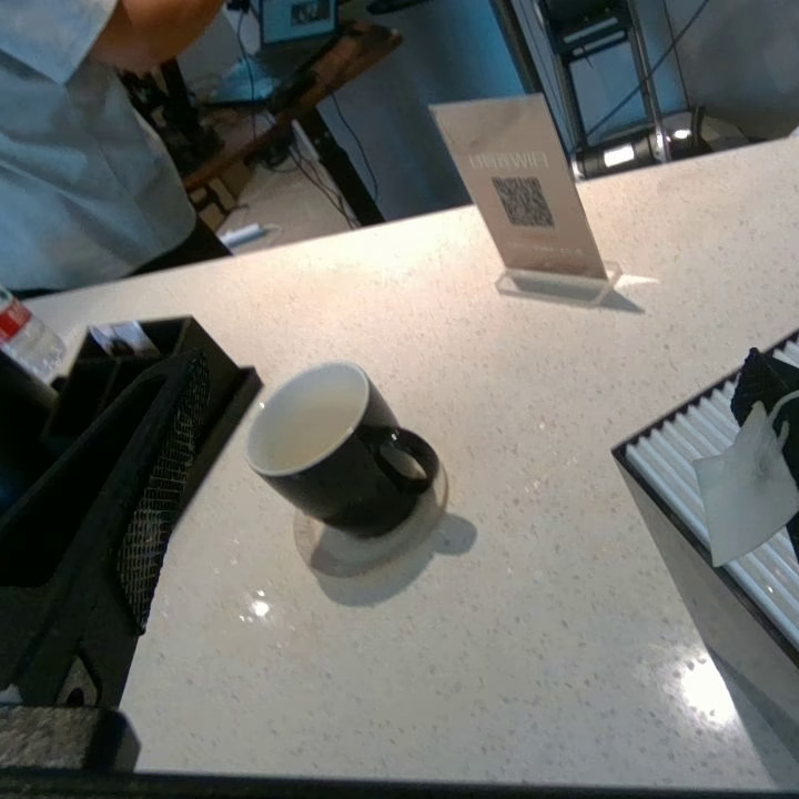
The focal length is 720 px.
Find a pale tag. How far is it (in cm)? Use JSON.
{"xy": [745, 478], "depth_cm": 10.9}
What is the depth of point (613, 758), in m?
0.33
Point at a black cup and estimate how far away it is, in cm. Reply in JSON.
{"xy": [331, 451], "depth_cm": 41.1}
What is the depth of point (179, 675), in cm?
48.2
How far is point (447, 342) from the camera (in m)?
0.58
